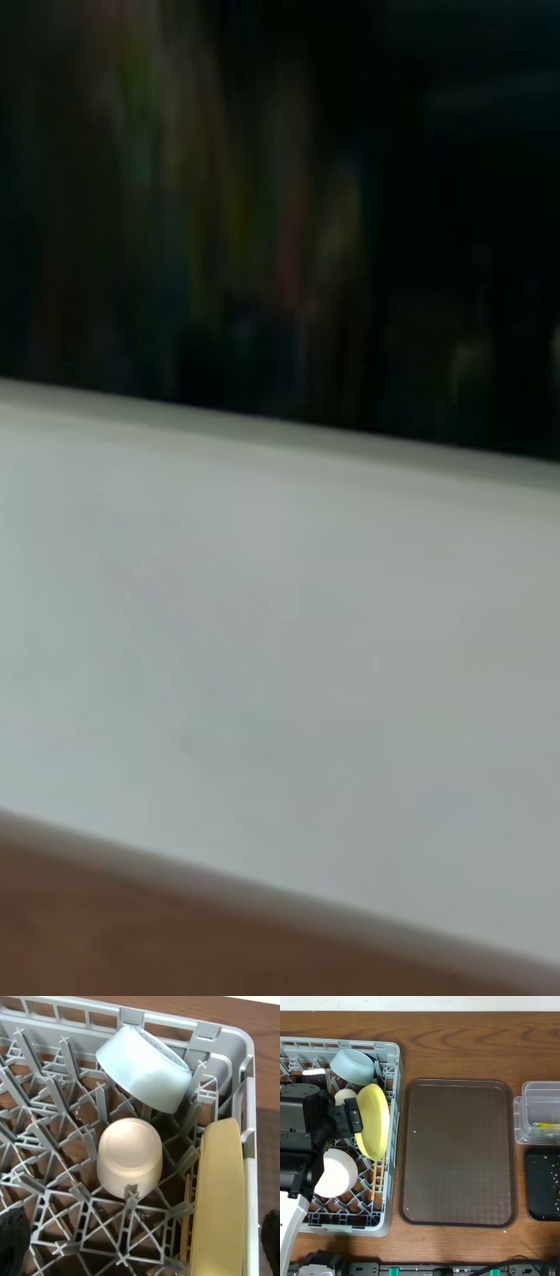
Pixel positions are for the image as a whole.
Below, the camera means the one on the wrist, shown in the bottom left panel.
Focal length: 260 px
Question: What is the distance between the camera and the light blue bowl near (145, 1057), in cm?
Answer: It's roughly 25.4 cm from the lens.

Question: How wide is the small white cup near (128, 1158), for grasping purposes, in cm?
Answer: Just about 5.8 cm.

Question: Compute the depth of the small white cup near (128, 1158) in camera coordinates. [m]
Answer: Roughly 0.228 m from the viewpoint.

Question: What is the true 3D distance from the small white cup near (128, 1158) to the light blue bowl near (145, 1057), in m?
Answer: 0.101 m or so.

